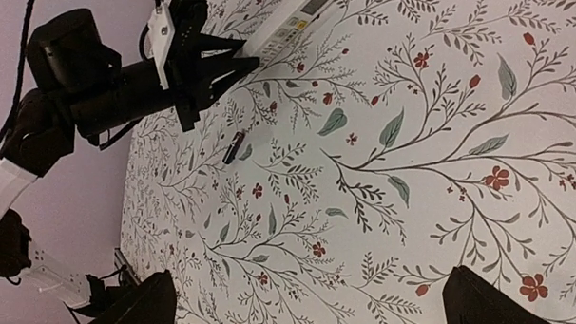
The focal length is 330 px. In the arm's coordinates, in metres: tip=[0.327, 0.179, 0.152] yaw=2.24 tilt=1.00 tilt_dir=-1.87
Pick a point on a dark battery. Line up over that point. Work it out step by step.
Dark battery: at (238, 141)
Going straight down, the gripper lands at: (449, 253)
Offset right in the picture: about -0.233 m
Offset up in the picture: about 0.129 m
Picture right, in the arm's axes = (cos(yaw), sin(yaw)) = (cos(2.24), sin(2.24)) = (-0.620, 0.784)
Picture up, in the arm's axes = (-sin(yaw), cos(yaw)) = (-0.784, -0.620)
Move = offset right * picture right + offset up * picture up = -0.233 * (-0.620, 0.784) + 0.129 * (-0.784, -0.620) = (0.043, -0.263) m
New position = tip + move = (0.327, 0.179) + (0.043, -0.263) = (0.370, -0.084) m
Length of the move = sqrt(0.043^2 + (-0.263)^2) = 0.266 m
Lined up to begin with (within 0.02 m)? 0.266 >= 0.02, so no
